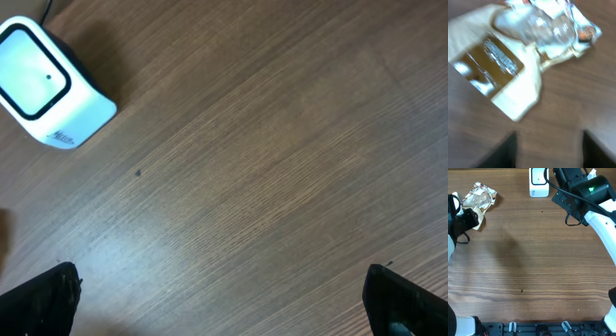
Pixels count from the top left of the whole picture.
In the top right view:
From the lens, pixel 459,25 is about 24.5 cm away.
Seen from the camera, pixel 610,68 lies at a depth of 28.7 cm.
The distance separating pixel 537,132 and pixel 458,143 is roughly 11.1 cm.
